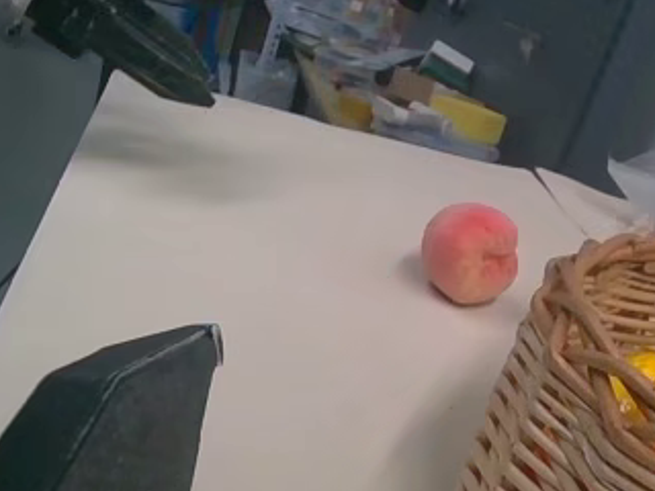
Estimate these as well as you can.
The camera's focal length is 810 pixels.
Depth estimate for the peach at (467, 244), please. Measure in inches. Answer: 17.2 in.
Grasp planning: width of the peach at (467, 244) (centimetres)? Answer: 5.1 cm.
